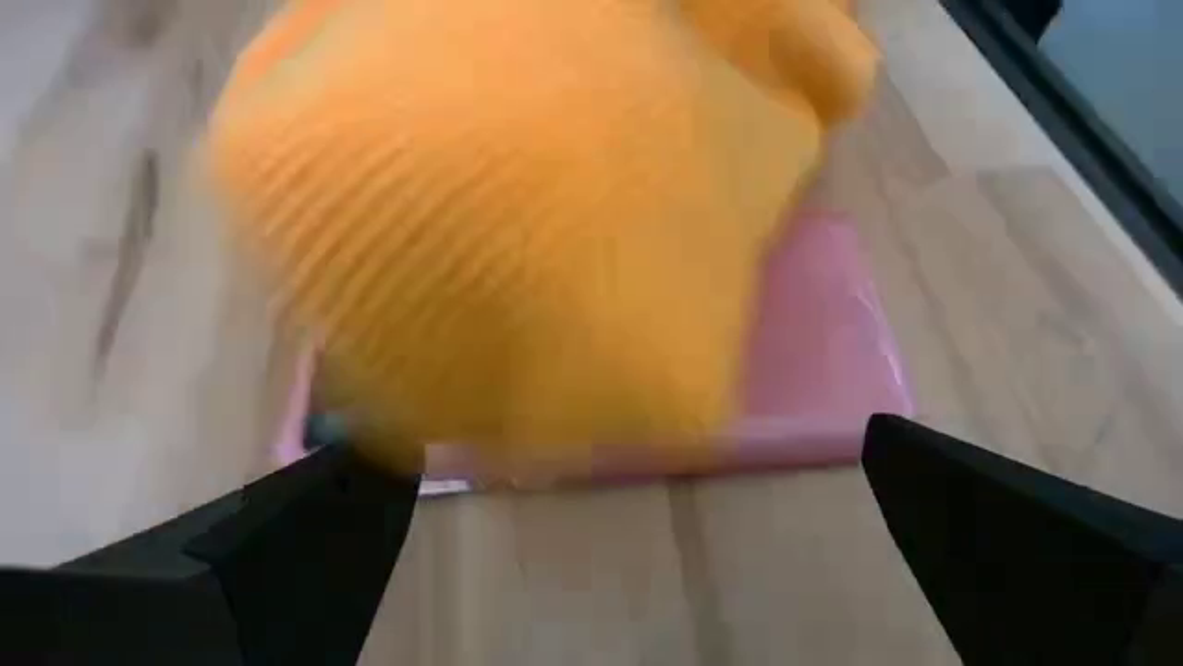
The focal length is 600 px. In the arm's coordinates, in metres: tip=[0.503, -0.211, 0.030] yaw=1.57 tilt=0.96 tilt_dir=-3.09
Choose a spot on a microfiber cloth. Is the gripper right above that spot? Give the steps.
Microfiber cloth: at (511, 169)
Going straight down, the gripper lands at: (651, 443)
Offset right in the image: about -0.016 m
Offset up in the image: about 0.009 m
Image right, in the arm's axes = (cos(yaw), sin(yaw)) = (cos(1.57), sin(1.57)) = (0.001, 1.000)
Image up, in the arm's axes = (-sin(yaw), cos(yaw)) = (-1.000, 0.001)
Move = offset right * image right + offset up * image up = -0.016 * (0.001, 1.000) + 0.009 * (-1.000, 0.001) = (-0.009, -0.016) m
New position = tip + move = (0.503, -0.211) + (-0.009, -0.016) = (0.494, -0.227) m
Length of the move = sqrt((-0.009)^2 + (-0.016)^2) = 0.018 m
Lined up (within 0.02 m)? 0.018 < 0.02, so yes
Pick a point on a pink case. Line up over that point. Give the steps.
Pink case: at (823, 357)
Going straight down, the gripper lands at: (651, 443)
Offset right in the image: about 0.046 m
Offset up in the image: about 0.036 m
Image right, in the arm's axes = (cos(yaw), sin(yaw)) = (cos(1.57), sin(1.57)) = (0.001, 1.000)
Image up, in the arm's axes = (-sin(yaw), cos(yaw)) = (-1.000, 0.001)
Move = offset right * image right + offset up * image up = 0.046 * (0.001, 1.000) + 0.036 * (-1.000, 0.001) = (-0.036, 0.046) m
New position = tip + move = (0.503, -0.211) + (-0.036, 0.046) = (0.467, -0.165) m
Length of the move = sqrt((-0.036)^2 + 0.046^2) = 0.058 m
Lined up before moving (within 0.02 m)? 0.058 >= 0.02, so no
